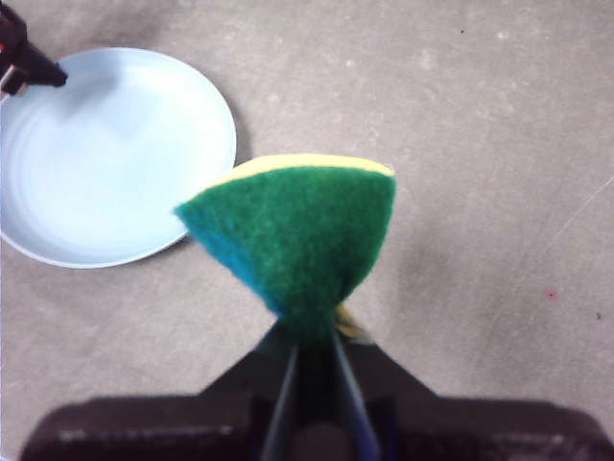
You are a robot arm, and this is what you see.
more distant: the sponge @ column 298, row 226 or the point at column 572, row 279 = The point at column 572, row 279.
depth of the plate @ column 106, row 155 = 37.4cm.
point-to-point distance the sponge @ column 298, row 226–the plate @ column 106, row 155 = 32.7cm.
the point at column 470, row 263 depth (from camera) = 34.8cm.
camera-to-point at column 193, row 339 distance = 32.2cm.
measured distance the point at column 473, row 207 to the point at column 33, row 343 = 35.9cm.
the point at column 543, row 278 distance from lens = 34.4cm.
the point at column 470, row 263 to the point at column 193, row 339 straight line = 22.3cm.
